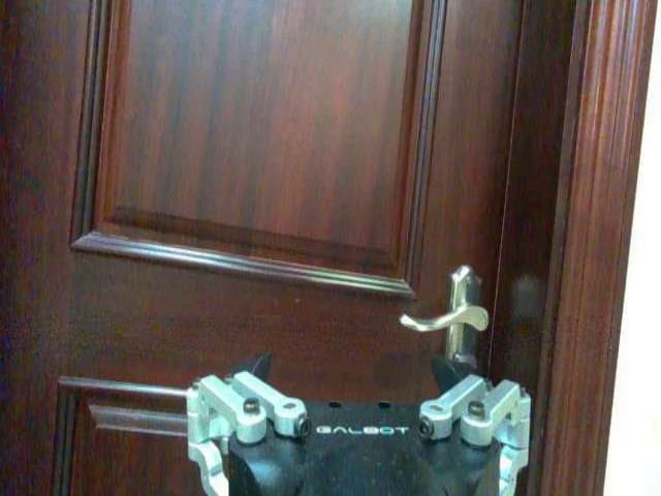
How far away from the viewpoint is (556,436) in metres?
0.373

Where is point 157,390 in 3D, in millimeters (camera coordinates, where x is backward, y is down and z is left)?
(-444, 134, 235)

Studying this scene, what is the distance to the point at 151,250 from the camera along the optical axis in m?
0.435

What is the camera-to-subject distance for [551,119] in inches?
16.15

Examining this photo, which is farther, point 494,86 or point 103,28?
point 494,86

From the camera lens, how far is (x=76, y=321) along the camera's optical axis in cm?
42.8

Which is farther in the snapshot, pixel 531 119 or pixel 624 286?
pixel 531 119

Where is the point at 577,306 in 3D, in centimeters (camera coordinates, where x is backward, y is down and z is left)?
(-37.5, 4.4, -26.7)

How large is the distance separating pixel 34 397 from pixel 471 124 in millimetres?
631

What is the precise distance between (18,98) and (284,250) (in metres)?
0.344

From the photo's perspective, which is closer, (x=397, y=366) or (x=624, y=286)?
(x=624, y=286)

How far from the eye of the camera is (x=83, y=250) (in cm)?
42.4

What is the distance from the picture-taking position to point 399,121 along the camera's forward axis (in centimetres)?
46.2

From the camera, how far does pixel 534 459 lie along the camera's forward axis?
388mm

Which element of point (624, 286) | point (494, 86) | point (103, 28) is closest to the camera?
point (624, 286)

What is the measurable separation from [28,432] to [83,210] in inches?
8.69

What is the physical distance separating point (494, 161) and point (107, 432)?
587 mm

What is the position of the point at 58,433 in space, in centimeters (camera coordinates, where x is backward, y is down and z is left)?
(-43.1, 17.2, 35.5)

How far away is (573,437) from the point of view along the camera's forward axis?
371 millimetres

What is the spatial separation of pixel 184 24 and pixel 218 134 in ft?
0.359

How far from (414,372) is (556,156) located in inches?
10.61

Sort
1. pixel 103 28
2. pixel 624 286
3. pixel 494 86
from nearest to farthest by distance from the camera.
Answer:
pixel 624 286, pixel 103 28, pixel 494 86

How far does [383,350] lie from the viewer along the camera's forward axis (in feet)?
1.549
